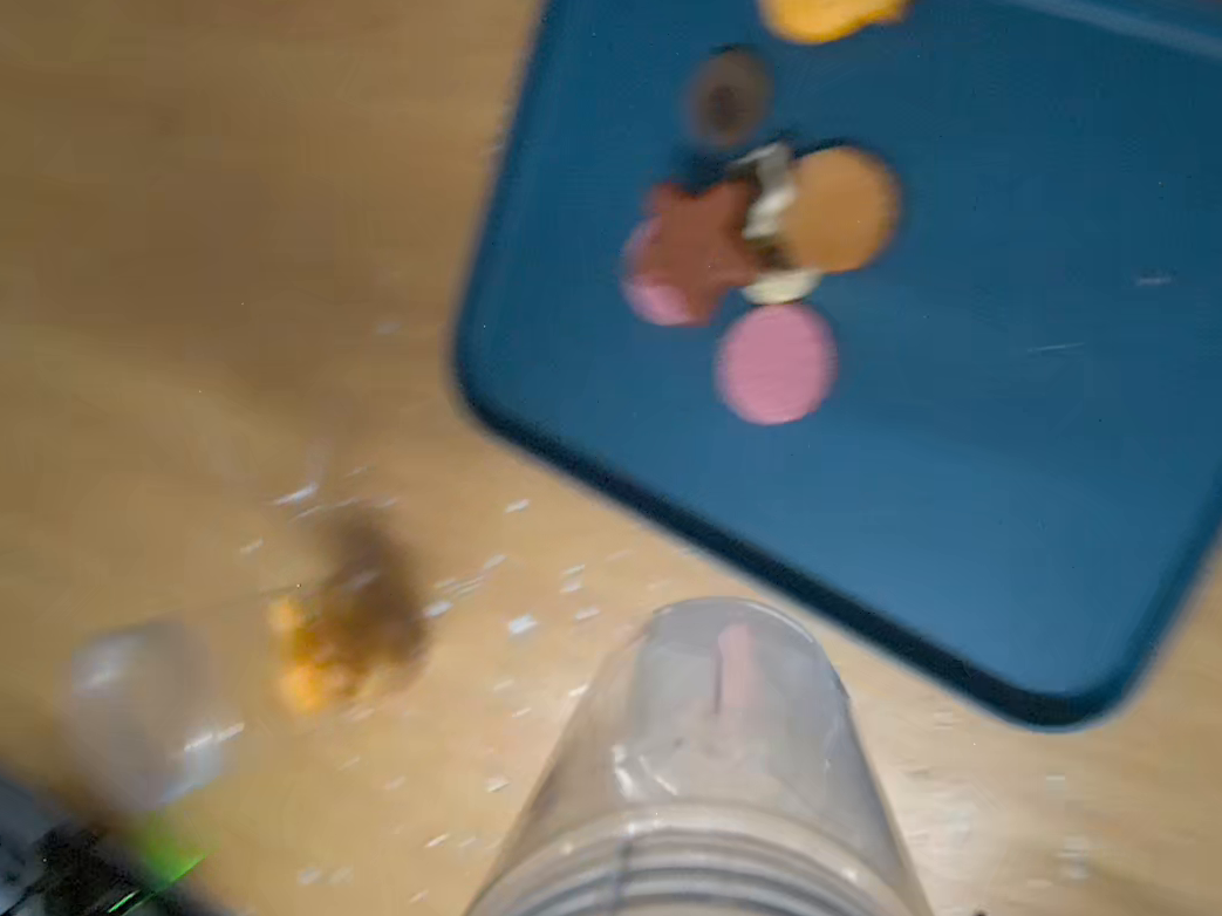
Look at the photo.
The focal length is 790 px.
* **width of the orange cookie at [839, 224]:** 3.8 cm
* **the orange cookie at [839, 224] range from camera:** 28.6 cm
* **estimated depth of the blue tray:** 25.4 cm
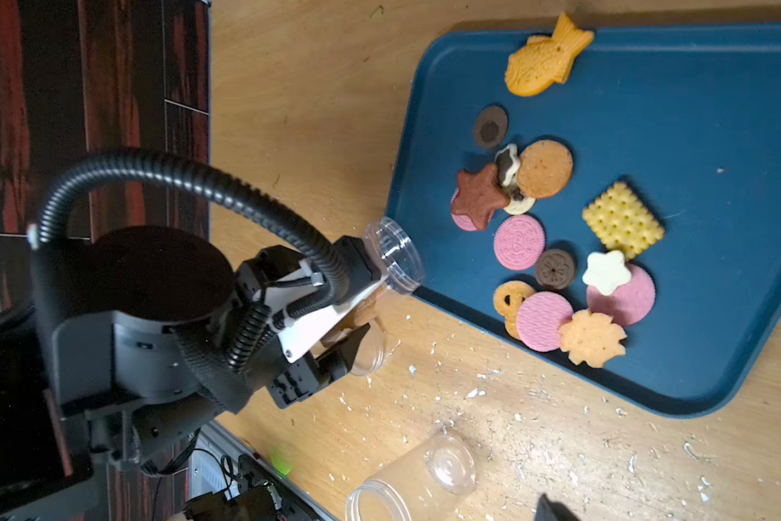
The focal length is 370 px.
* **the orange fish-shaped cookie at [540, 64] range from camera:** 27.1 cm
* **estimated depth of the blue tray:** 21.3 cm
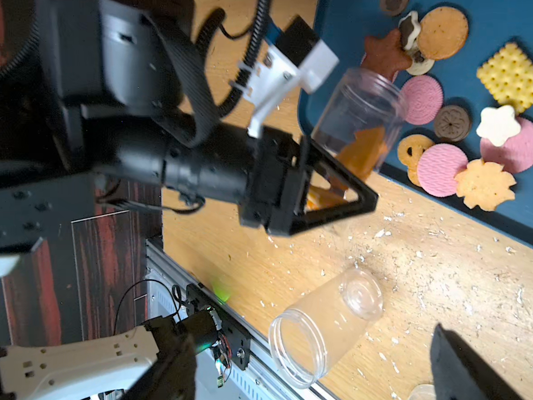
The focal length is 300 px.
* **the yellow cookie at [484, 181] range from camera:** 24.9 cm
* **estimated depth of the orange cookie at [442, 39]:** 26.2 cm
